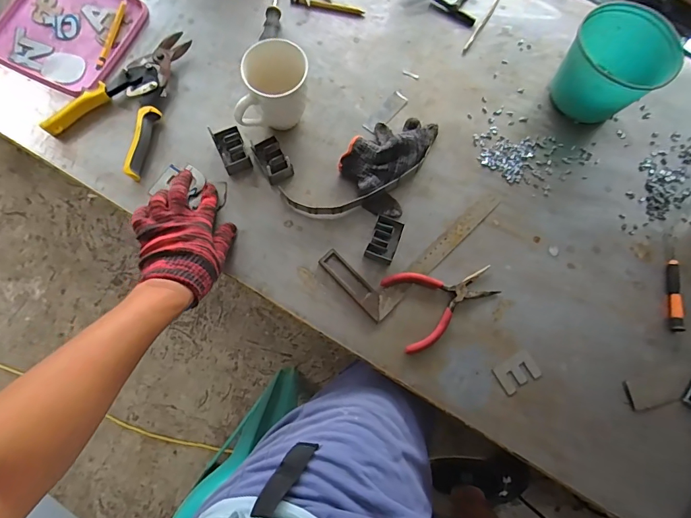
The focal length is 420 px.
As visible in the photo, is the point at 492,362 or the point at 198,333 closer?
the point at 492,362

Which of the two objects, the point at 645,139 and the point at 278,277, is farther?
the point at 645,139

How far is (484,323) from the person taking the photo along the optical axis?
56.3 cm

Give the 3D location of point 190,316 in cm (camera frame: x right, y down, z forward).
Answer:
(-47.6, 17.6, 128.7)

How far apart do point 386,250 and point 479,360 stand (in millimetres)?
187

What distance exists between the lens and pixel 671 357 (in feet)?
1.836

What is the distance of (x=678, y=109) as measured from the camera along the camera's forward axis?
0.652 meters

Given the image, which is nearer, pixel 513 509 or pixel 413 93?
pixel 413 93

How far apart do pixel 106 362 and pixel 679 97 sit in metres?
0.851

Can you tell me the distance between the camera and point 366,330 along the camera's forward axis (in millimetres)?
558

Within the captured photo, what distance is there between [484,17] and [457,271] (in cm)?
42.3

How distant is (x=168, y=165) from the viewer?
595 mm

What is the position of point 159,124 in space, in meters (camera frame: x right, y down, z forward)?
(-0.275, -0.198, 0.617)

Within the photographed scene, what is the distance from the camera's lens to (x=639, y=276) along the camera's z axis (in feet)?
1.917

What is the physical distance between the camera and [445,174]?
0.612m

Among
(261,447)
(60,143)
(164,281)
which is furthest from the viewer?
(60,143)

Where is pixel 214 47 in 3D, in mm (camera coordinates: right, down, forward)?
(-203, -327, 644)

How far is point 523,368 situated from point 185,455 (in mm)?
1042

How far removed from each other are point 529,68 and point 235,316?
101.0 cm

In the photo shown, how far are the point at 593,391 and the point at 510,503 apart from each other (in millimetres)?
875

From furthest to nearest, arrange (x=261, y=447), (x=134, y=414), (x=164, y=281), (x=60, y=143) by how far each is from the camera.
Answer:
(x=134, y=414)
(x=60, y=143)
(x=261, y=447)
(x=164, y=281)

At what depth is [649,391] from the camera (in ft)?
1.792

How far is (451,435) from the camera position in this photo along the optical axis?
1202mm
